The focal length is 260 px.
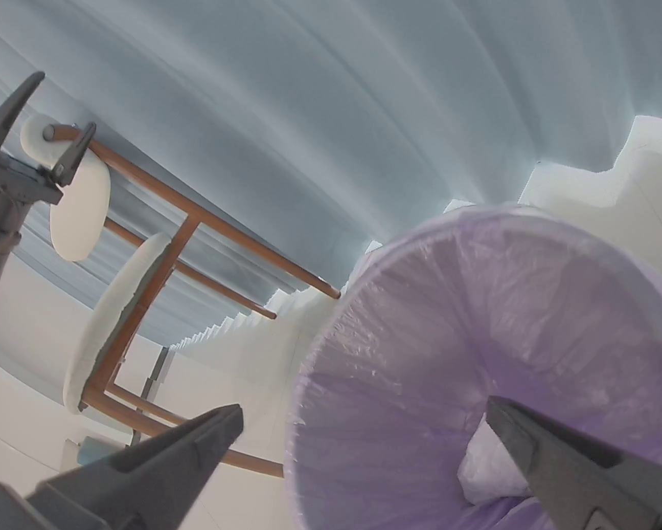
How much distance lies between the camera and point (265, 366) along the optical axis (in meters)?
0.787

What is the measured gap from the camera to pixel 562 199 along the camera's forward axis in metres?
0.310

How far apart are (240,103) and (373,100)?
0.202 m

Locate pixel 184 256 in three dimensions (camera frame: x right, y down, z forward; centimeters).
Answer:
(-45.7, -2.9, 78.7)

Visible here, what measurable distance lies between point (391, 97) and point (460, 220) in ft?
0.933

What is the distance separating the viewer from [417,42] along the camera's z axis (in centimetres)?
22.7

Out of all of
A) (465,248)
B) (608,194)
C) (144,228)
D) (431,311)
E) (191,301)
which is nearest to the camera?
(465,248)

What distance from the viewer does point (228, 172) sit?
1.570 ft

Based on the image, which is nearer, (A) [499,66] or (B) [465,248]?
(B) [465,248]

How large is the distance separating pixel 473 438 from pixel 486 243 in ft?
0.630

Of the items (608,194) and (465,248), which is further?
(608,194)

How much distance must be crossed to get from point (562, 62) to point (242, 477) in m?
1.022

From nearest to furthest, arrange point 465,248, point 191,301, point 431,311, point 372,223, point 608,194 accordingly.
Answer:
point 465,248
point 431,311
point 608,194
point 372,223
point 191,301

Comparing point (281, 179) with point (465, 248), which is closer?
point (465, 248)

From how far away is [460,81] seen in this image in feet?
0.835

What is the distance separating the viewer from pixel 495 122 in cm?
28.4

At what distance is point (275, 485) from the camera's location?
47.9 cm

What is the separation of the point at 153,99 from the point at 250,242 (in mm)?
338

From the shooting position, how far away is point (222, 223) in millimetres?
523

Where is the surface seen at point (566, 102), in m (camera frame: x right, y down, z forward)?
(0.283, -0.211, 0.220)

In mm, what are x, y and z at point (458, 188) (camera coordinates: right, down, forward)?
(228, -142, 437)

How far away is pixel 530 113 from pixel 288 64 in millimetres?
354

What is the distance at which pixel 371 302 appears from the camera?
0.195m
